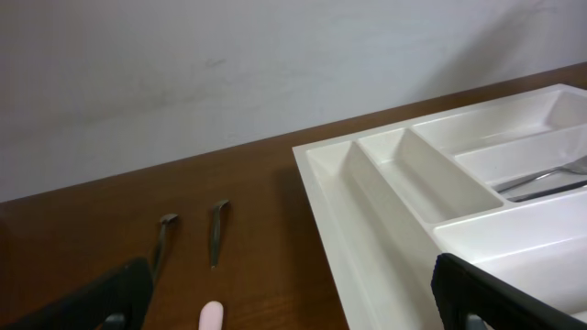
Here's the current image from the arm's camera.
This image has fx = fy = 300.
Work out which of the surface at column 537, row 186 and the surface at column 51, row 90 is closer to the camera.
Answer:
the surface at column 537, row 186
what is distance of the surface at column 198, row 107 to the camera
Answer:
57.9 cm
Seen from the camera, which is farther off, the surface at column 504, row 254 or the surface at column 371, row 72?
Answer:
the surface at column 371, row 72
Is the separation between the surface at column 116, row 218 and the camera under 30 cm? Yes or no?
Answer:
no
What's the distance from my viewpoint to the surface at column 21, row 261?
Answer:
41.1 cm
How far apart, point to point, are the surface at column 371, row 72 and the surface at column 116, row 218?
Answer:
53.3 cm
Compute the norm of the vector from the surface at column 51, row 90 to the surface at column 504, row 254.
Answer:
70.5 cm
